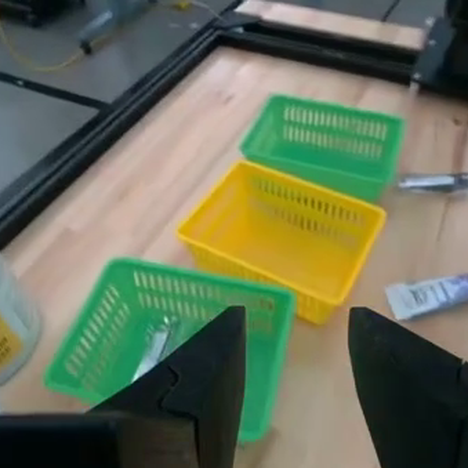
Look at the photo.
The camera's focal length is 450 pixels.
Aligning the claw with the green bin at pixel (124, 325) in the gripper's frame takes 12.3cm to the left and 12.9cm down.
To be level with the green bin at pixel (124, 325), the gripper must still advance 23.2cm.
